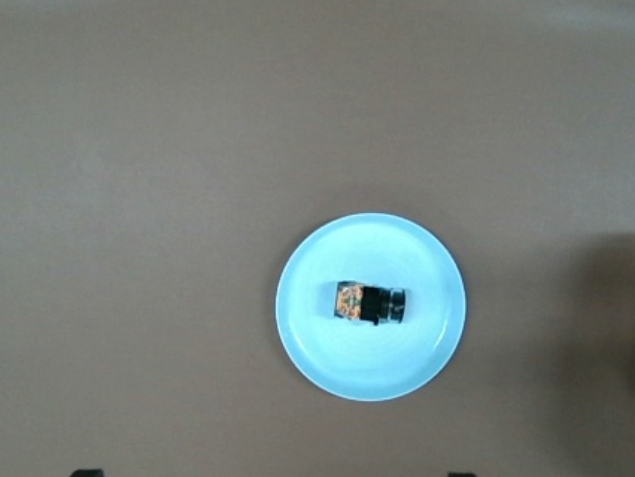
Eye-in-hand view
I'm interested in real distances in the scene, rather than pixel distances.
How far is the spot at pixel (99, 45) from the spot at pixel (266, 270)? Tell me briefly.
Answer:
About 277 mm apart.
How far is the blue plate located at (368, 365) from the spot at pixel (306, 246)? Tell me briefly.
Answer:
About 137 mm apart.
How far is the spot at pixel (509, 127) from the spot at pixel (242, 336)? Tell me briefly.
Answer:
About 339 mm apart.
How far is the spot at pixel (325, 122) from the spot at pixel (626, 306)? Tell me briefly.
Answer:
About 357 mm apart.
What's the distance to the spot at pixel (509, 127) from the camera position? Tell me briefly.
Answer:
Depth: 584 mm.
